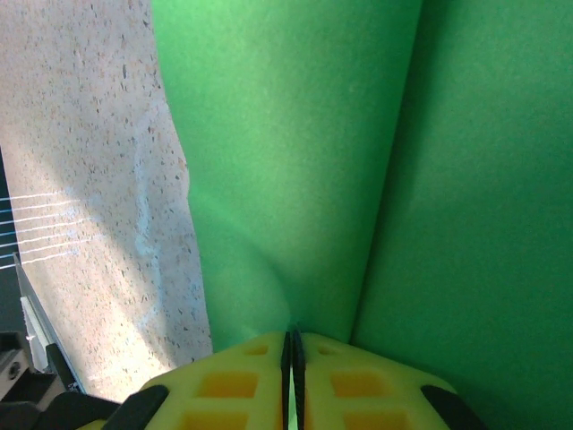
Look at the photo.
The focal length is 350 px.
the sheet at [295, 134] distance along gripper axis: 15 mm.
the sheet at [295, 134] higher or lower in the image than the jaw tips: Higher.
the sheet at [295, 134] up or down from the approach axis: Up.
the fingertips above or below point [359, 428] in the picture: Above.
